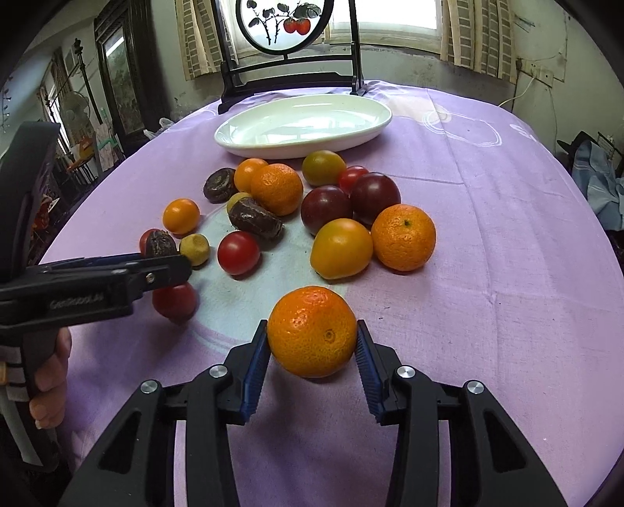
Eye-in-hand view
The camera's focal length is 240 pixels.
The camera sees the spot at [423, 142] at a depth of 11 inches.
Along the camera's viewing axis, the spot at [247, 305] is 6 inches out.
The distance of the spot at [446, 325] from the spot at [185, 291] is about 7 inches.
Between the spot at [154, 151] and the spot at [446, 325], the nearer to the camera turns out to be the spot at [446, 325].
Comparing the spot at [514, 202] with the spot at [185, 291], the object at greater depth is the spot at [514, 202].
